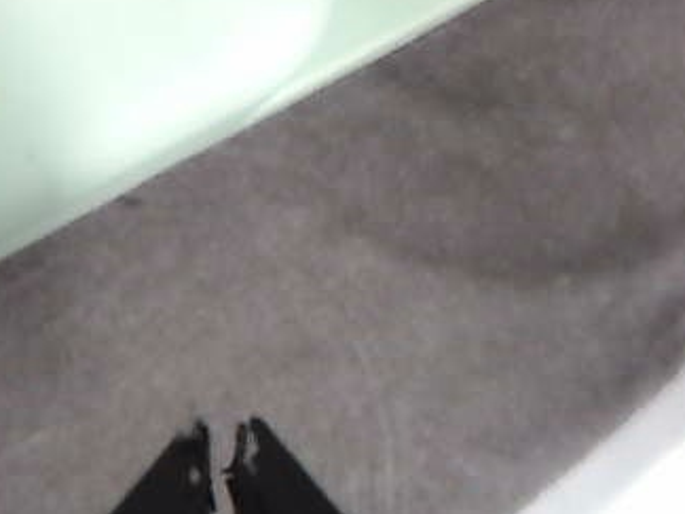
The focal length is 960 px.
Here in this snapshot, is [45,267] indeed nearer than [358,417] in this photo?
Yes

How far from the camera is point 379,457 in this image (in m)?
0.295

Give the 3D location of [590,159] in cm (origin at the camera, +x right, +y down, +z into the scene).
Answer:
(8.5, -3.4, 34.6)

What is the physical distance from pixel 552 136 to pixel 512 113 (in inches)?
0.69

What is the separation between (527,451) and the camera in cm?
31.9

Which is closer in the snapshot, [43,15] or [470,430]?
[43,15]

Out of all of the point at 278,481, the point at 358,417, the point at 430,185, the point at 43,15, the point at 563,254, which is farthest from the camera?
the point at 563,254

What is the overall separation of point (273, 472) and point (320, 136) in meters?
0.203

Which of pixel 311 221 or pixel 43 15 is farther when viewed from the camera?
pixel 311 221

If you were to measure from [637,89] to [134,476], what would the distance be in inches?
8.84

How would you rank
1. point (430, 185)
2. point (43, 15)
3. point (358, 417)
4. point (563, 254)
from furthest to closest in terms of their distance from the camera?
point (563, 254), point (430, 185), point (358, 417), point (43, 15)

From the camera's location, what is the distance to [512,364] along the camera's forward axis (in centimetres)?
32.0

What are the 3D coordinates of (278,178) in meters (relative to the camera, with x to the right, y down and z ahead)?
(-0.019, -0.024, 0.289)

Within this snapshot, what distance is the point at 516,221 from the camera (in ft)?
1.076

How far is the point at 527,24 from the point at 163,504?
0.277m

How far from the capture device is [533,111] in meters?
0.337

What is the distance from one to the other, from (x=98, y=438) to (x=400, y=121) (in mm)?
137

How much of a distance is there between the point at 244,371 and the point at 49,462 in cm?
6.0

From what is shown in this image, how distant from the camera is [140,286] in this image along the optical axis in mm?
266

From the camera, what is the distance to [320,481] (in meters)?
0.285

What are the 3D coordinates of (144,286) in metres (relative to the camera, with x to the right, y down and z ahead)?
(-0.056, 0.008, 0.266)

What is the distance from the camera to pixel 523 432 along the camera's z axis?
1.046 feet

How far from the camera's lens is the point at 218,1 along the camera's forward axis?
0.187 m
